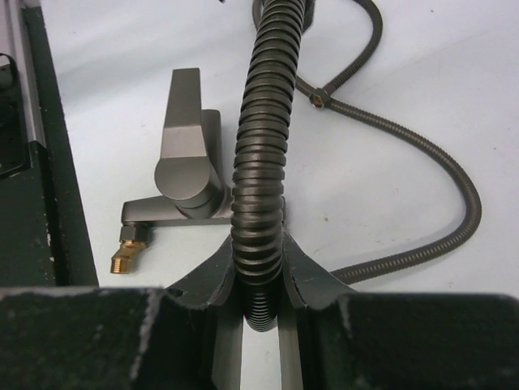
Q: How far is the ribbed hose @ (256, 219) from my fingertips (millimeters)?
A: 64 millimeters.
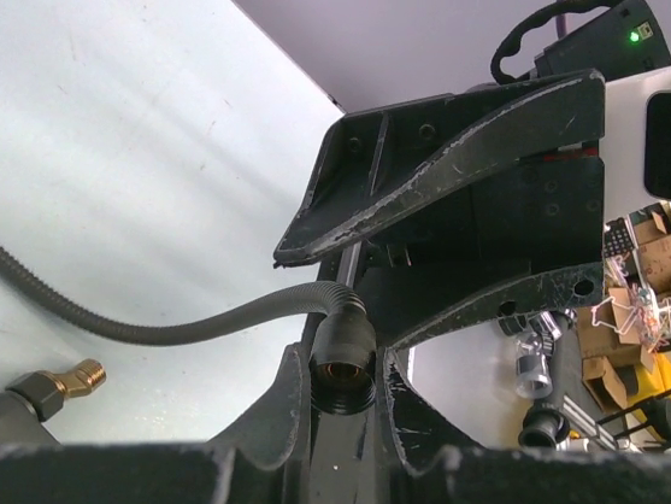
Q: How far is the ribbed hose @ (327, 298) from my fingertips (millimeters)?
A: 22 millimeters.
